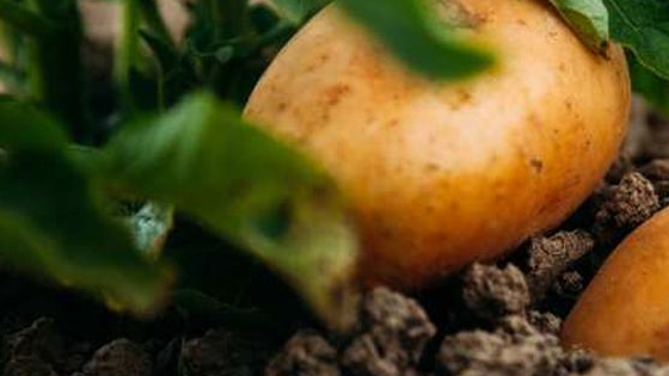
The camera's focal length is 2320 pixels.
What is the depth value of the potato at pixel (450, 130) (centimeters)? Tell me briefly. The depth of the potato at pixel (450, 130) is 45.9 cm.
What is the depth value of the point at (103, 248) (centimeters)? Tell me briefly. The depth of the point at (103, 248) is 40.2 cm.
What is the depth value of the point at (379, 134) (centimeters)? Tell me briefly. The depth of the point at (379, 134) is 45.8 cm.
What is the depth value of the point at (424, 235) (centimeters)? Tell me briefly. The depth of the point at (424, 235) is 46.1 cm.
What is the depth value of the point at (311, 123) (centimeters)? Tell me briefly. The depth of the point at (311, 123) is 46.3 cm.
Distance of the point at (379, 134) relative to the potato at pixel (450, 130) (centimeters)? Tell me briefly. The potato at pixel (450, 130) and the point at (379, 134) sit about 1.4 cm from each other.
